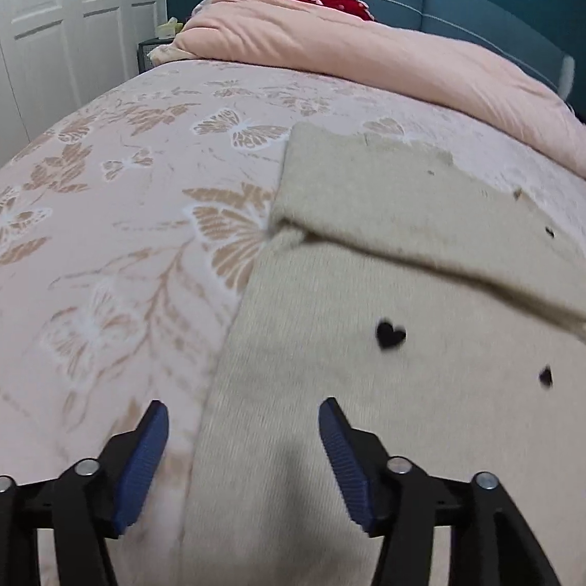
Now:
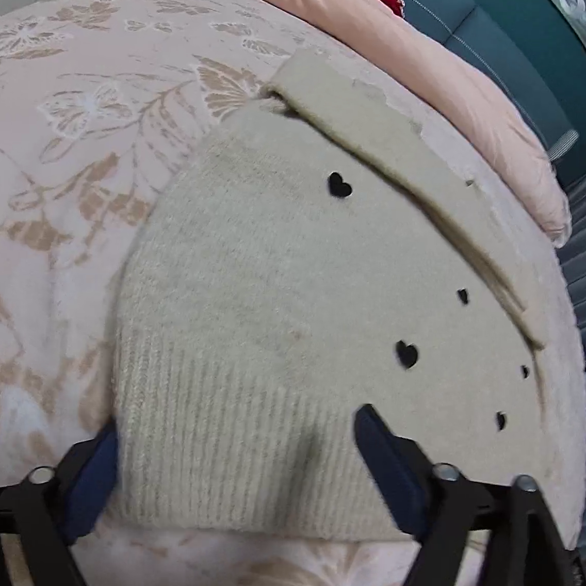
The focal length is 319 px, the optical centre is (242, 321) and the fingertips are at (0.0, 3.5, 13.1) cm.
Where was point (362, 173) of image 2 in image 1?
[411, 287]
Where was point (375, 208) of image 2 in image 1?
[435, 334]
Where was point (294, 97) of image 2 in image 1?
[309, 217]
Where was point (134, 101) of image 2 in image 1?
[136, 304]
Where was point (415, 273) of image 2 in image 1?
[490, 395]
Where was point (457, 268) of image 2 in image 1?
[535, 341]
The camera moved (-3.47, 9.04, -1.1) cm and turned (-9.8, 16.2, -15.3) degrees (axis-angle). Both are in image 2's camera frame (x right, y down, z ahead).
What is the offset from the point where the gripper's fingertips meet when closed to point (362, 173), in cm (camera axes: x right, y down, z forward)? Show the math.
Same point in image 1: (411, 287)
Lens distortion: too large to triangulate
Estimated depth ≈ 24.0 cm
Right of the camera ≈ 10.4 cm
Down from the camera ≈ -12.8 cm
Offset = (right, down, depth) − fingertips = (10.4, -12.8, 24.0) − (0.0, 3.5, 13.1) = (10.4, -16.3, 10.9) cm
Would closing now pinch that exact spot? no
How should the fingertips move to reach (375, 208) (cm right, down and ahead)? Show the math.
Same point in image 1: (435, 334)
Lens distortion: too large to triangulate
Estimated depth ≈ 22.7 cm
Right of the camera ≈ 10.7 cm
Down from the camera ≈ -9.1 cm
Offset = (right, down, depth) − fingertips = (10.7, -9.1, 22.7) − (0.0, 3.5, 13.1) = (10.7, -12.6, 9.6) cm
Would closing now pinch that exact spot? no
